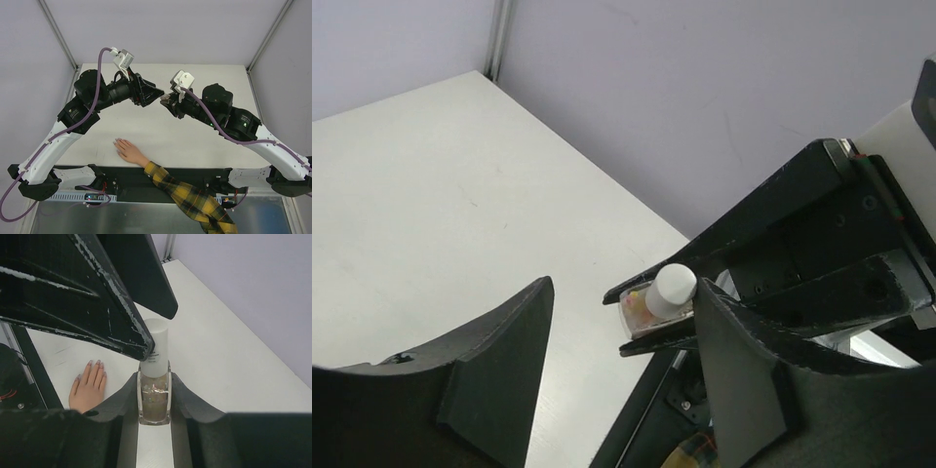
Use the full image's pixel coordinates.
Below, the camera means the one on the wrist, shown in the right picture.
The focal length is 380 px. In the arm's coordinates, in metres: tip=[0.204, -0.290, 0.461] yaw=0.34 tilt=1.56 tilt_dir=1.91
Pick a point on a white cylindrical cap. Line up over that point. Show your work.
White cylindrical cap: pixel (672, 288)
Going straight down, the gripper lands at: (479, 459)
Gap right in the image ~ 0.019 m
Gap up in the image ~ 0.001 m
Image right, in the arm's axes = (cos(yaw), sin(yaw)) = (cos(0.34), sin(0.34)) = (0.943, 0.333)
Image up, in the arm's axes = (-sin(yaw), cos(yaw)) = (-0.333, 0.943)
Move = gap right * image right + gap up * image up = 0.019 * (0.943, 0.333) + 0.001 * (-0.333, 0.943) = (0.018, 0.007) m
Target = tip + move = (0.204, -0.290) + (0.018, 0.007) = (0.222, -0.283) m
Distance to move = sqrt(0.018**2 + 0.007**2) = 0.019 m
Already lined up (within 0.02 m)? 0.019 < 0.02, so yes
